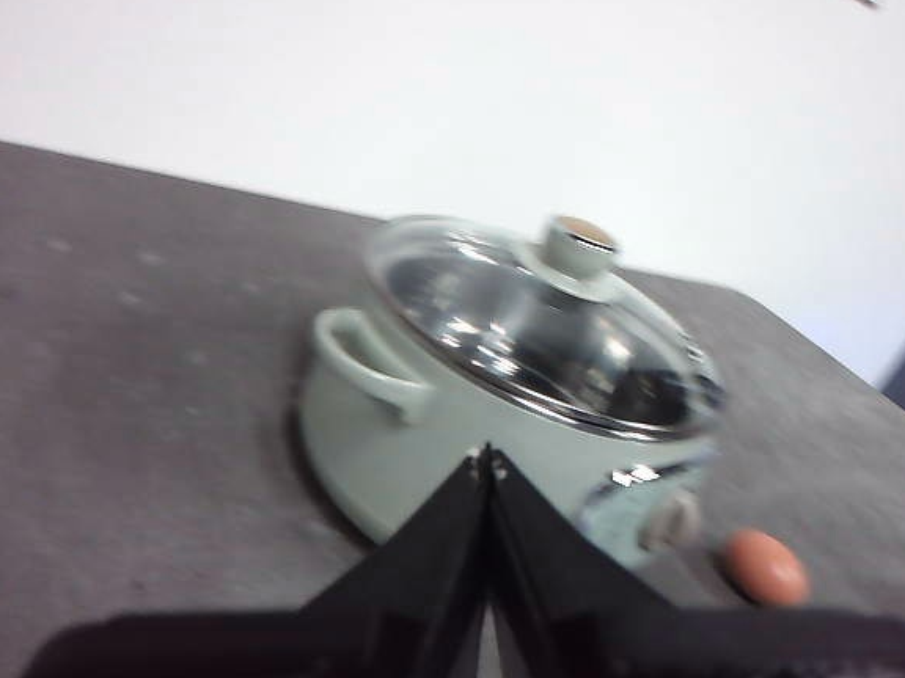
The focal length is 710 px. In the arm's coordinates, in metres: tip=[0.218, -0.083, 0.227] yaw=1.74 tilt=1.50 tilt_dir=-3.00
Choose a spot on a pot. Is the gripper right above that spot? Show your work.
Pot: at (429, 426)
Going straight down, the gripper lands: below the image
Error right in the image ~ 0.015 m
Error up in the image ~ 0.186 m
Image right, in the arm's axes = (cos(yaw), sin(yaw)) = (cos(1.74), sin(1.74)) = (-0.168, 0.986)
Image up, in the arm's axes = (-sin(yaw), cos(yaw)) = (-0.986, -0.168)
Move = error right * image right + error up * image up = 0.015 * (-0.168, 0.986) + 0.186 * (-0.986, -0.168) = (-0.186, -0.016) m
Target = tip + move = (0.218, -0.083) + (-0.186, -0.016) = (0.032, -0.099) m
Length of the move = sqrt((-0.186)**2 + (-0.016)**2) = 0.187 m
Lined up (within 0.02 m)? 0.187 >= 0.02, so no
